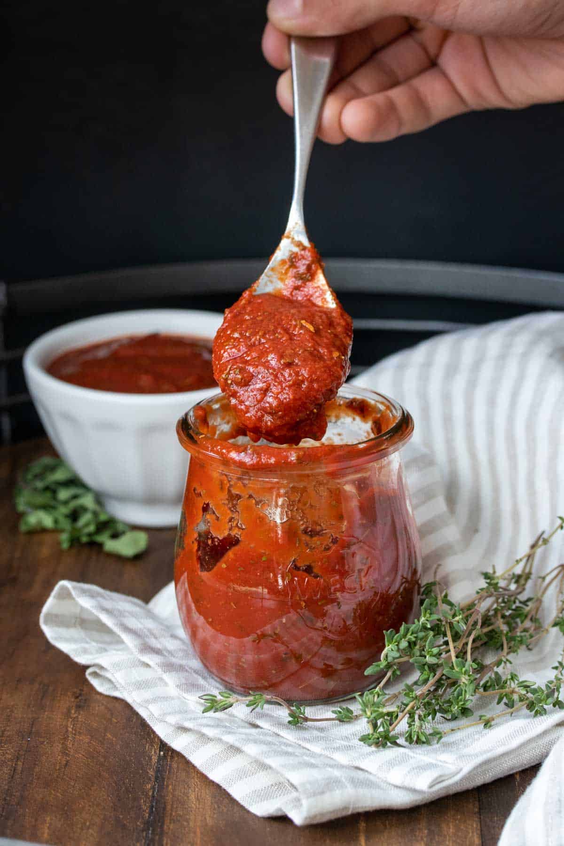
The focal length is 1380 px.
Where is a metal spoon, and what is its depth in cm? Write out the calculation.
Position in the image: (304, 136)
Endpoints: (282, 291), (312, 40)
Apparent size = sqrt((312 - 282)**2 + (291 - 40)**2) = 253 px
Physical size ~ 8.2 cm
Depth = focal length * physical size / apparent size = 1380 * 8.2 / 253 = 44.7 cm
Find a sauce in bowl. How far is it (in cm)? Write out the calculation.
Position in the image: (138, 364)
Endpoints: (46, 368), (210, 363)
Apparent size = sqrt((210 - 46)**2 + (368 - 363)**2) = 164 px
Physical size ~ 6.2 cm
Depth = focal length * physical size / apparent size = 1380 * 6.2 / 164 = 52.2 cm
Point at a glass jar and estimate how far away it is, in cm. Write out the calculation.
Position in the image: (296, 548)
Endpoints: (278, 695), (341, 388)
Apparent size = sqrt((341 - 278)**2 + (695 - 388)**2) = 313 px
Physical size ~ 8.8 cm
Depth = focal length * physical size / apparent size = 1380 * 8.8 / 313 = 38.8 cm
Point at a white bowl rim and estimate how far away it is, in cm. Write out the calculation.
Position in the image: (113, 395)
Endpoints: (24, 368), (220, 324)
Apparent size = sqrt((220 - 24)**2 + (368 - 324)**2) = 201 px
Physical size ~ 7.3 cm
Depth = focal length * physical size / apparent size = 1380 * 7.3 / 201 = 50.1 cm
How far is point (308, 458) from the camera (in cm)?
38.0
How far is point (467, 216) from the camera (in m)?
0.59
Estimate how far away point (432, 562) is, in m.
0.45
